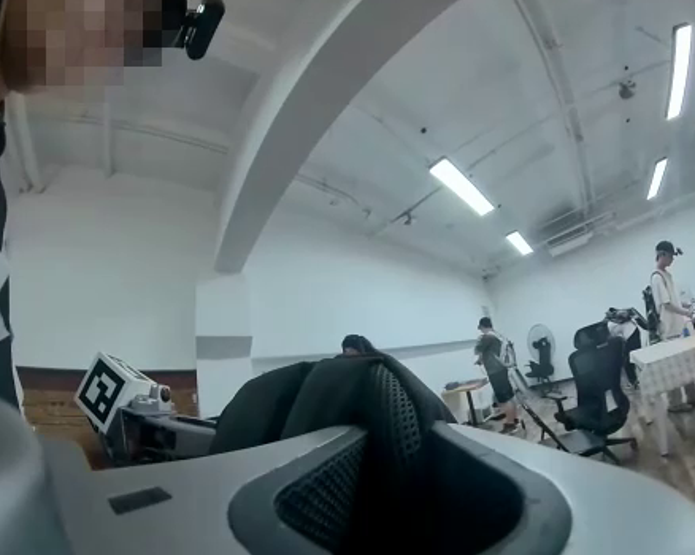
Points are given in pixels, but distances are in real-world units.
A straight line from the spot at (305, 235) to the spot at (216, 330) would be 150.4 cm long.
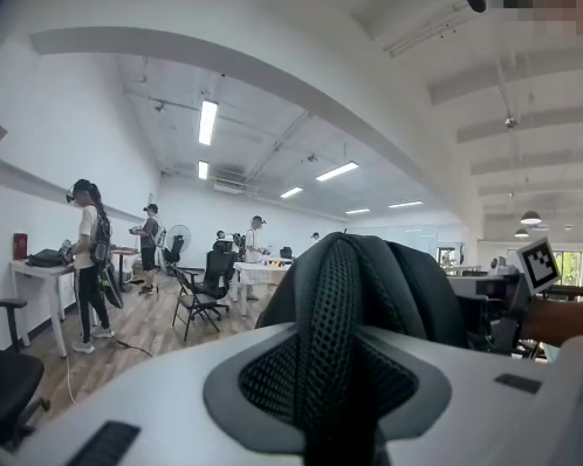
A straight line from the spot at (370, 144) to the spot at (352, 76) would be 61.2 cm long.
